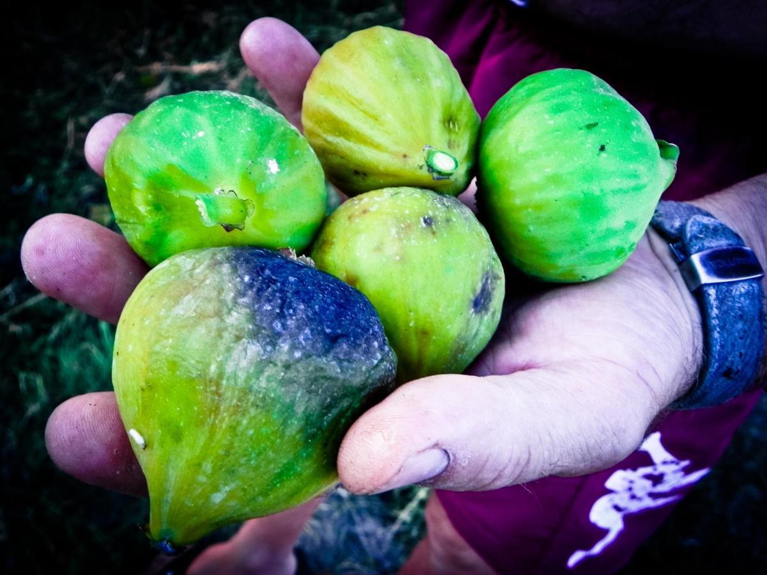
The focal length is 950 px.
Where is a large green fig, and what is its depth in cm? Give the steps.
Position in the image: (241, 384)
Opposite edges: (156, 544), (306, 265)
Size in pixels = sqrt((306 - 156)**2 + (544 - 265)**2) = 317 px
Real size ~ 7.0 cm
Distance from the camera = focal length * real size / size in pixels = 950 * 7.0 / 317 = 21.0 cm
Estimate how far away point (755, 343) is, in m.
0.27
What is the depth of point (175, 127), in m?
0.23
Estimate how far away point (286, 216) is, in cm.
24.1
